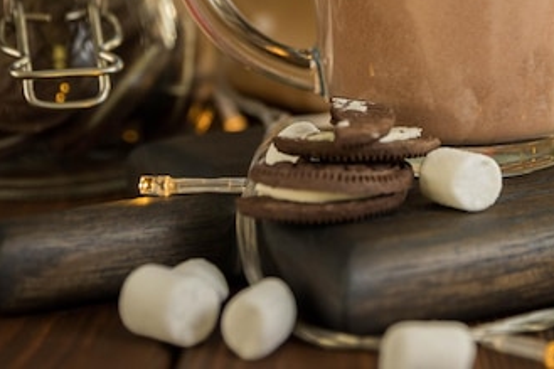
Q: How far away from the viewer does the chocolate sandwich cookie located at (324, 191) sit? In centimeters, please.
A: 50.0 centimeters
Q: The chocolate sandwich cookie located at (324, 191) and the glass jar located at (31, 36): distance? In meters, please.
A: 0.137 meters
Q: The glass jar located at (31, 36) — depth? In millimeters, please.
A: 598 millimeters
